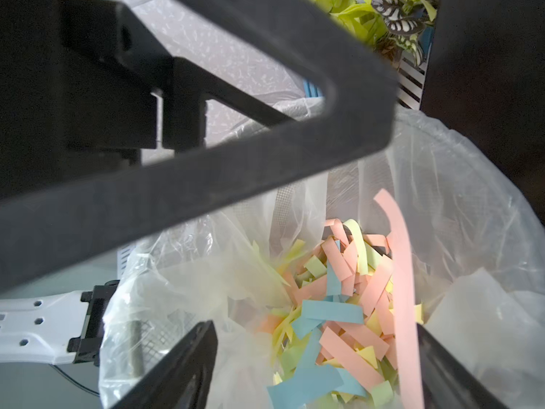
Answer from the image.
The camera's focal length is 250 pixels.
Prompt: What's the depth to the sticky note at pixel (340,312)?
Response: Approx. 29.4 centimeters.

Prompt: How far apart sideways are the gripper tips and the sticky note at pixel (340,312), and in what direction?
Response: Right 3.9 centimeters.

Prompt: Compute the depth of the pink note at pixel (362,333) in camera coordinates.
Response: Approx. 28.1 centimeters.

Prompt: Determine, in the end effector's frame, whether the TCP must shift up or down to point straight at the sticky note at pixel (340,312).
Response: Down.

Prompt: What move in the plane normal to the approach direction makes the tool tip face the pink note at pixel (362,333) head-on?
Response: Right 6.2 centimeters and down 17.3 centimeters.

